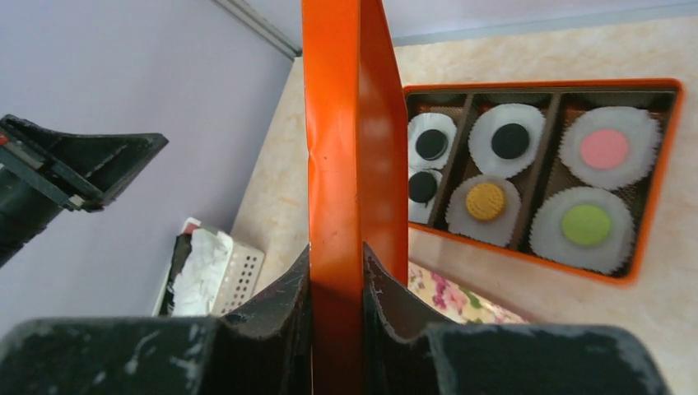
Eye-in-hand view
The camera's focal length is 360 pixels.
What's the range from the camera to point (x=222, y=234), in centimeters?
It's about 69.6cm away.
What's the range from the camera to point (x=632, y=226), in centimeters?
It's about 34.7cm away.
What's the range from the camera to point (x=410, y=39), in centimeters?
It's about 62.7cm away.
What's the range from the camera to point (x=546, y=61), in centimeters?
It's about 46.6cm away.
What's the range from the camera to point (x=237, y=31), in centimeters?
It's about 76.4cm away.
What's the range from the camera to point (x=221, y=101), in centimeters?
It's about 77.4cm away.
